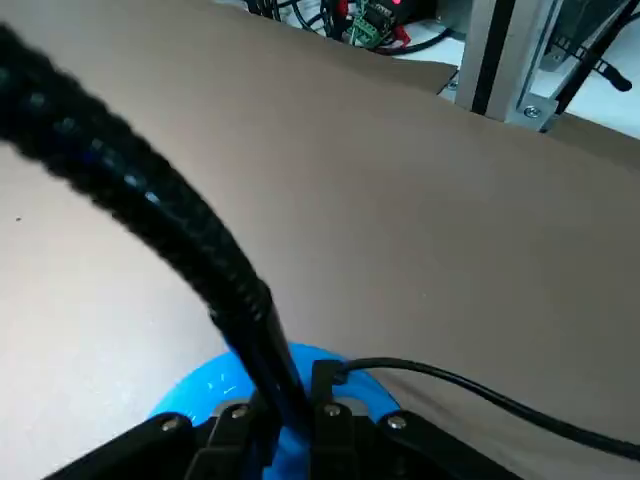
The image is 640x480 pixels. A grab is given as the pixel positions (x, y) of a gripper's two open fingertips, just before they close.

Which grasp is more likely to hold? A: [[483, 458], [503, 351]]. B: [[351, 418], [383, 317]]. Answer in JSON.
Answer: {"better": "A", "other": "blocked"}

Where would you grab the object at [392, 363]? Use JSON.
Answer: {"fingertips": [[464, 425], [474, 359]]}

